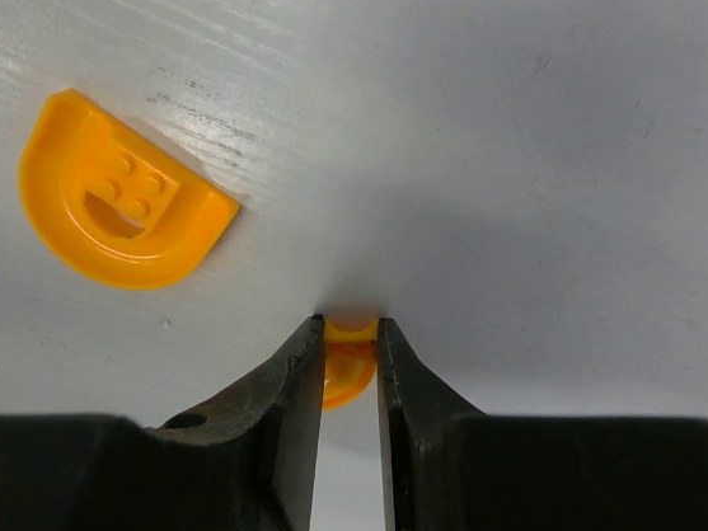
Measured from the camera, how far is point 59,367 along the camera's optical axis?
0.16m

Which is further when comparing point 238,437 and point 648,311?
point 648,311

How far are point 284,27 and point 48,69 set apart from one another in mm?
56

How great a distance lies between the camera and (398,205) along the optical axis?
13.0cm

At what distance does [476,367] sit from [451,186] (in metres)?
0.06

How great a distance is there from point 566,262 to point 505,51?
59 mm

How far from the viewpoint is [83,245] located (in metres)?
0.13

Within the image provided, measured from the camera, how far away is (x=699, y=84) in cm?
11.3

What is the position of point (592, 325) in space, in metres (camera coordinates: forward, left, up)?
(0.146, -0.071, -0.018)

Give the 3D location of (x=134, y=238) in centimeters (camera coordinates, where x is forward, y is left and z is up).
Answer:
(13.0, 5.7, 0.7)

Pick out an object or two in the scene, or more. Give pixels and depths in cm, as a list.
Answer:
- larger half-round orange lego [117,207]: 12.4 cm
- small round orange lego [350,362]: 15.1 cm

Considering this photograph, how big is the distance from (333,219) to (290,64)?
39mm

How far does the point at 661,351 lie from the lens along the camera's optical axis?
0.15m

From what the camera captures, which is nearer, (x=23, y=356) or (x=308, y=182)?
(x=308, y=182)

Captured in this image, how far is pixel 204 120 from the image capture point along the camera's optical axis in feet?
0.40

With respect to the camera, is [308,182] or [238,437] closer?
[238,437]

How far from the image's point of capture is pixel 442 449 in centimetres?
4.0

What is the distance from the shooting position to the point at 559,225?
0.13m
